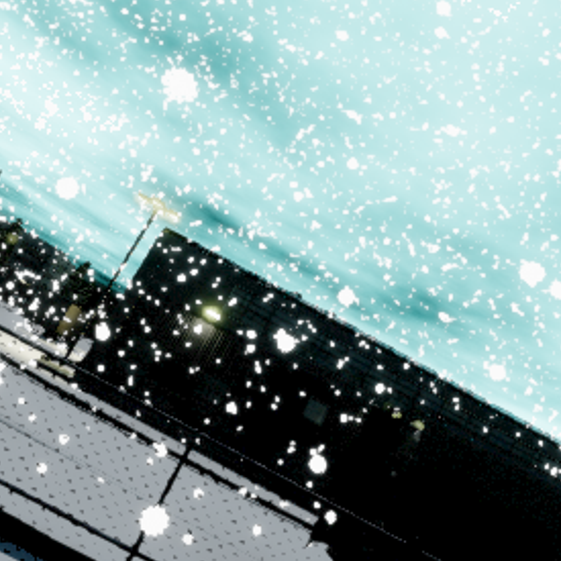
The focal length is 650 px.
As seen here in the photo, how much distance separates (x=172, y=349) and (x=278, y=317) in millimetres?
5011

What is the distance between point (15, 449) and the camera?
11.4 meters

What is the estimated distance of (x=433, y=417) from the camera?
34.5 feet

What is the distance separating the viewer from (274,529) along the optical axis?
20.8m

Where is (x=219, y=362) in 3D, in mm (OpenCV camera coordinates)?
(-2490, 3289, 27344)

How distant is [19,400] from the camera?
17666mm

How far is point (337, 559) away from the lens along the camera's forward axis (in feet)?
38.2

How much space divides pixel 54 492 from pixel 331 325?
70.4 ft

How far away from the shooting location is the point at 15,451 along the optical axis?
11.3 meters

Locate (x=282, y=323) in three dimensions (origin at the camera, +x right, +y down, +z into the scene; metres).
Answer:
(0.13, 1.91, 30.49)

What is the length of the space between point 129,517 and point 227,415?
18.4 meters

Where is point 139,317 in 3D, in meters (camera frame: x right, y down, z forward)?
(-6.22, 1.55, 29.43)

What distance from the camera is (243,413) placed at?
2951 cm

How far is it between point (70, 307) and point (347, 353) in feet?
94.4

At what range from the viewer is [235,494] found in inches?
948

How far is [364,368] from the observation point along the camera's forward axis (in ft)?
101
